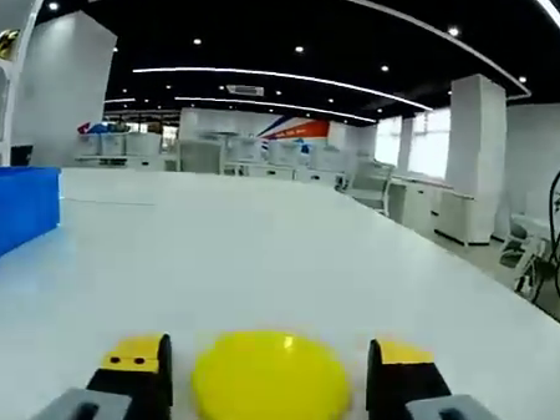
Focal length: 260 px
Checking: how far is the spot at <291, 131> from my camera right now?
(A) 12.73 meters
(B) 1.38 meters
(C) 2.90 meters
(D) 6.07 meters
(D)
Less than 0.11 meters between the lens and the white tabletop at <266, 262>?
(A) Yes
(B) No
(B)
How far from the white tabletop at <266, 262> is the spot at <224, 110>?
(A) 2.94 meters
(B) 6.24 meters
(C) 1.39 meters
(B)
Which one is less deep in the scene, the spot at <74, 101> or the spot at <113, 314>?
(A) the spot at <113, 314>
(B) the spot at <74, 101>
(A)
How far from the spot at <74, 101> is the spot at <113, 314>?
(A) 6.64 meters
(B) 3.31 meters
(B)
